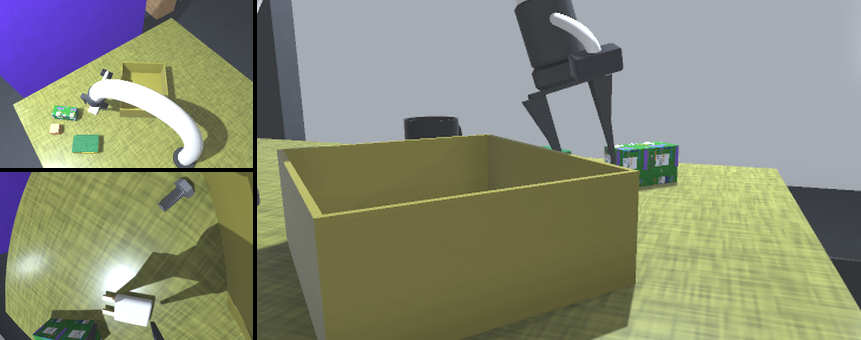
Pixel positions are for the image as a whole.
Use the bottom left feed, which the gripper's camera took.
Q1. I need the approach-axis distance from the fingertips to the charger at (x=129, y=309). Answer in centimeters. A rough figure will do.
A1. 2 centimeters

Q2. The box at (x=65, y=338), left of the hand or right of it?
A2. left

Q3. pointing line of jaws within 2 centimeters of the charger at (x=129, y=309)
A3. yes

